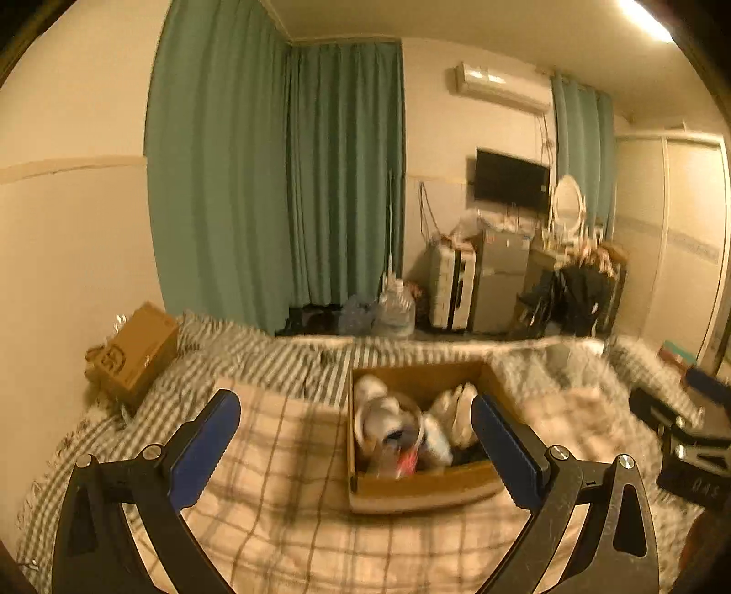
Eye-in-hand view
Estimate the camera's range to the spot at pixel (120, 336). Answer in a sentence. Relative to the camera, the spot at pixel (120, 336) sits at a depth of 412 mm.
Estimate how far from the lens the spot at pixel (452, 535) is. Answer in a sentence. The distance from the camera to the spot at pixel (452, 535) is 248 mm.
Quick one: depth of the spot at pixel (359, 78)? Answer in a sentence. Measured from the camera, the spot at pixel (359, 78) is 1700 mm away.
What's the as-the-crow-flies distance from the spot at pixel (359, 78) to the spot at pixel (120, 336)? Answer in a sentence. The direct distance between the spot at pixel (359, 78) and the spot at pixel (120, 336) works out to 2393 mm.
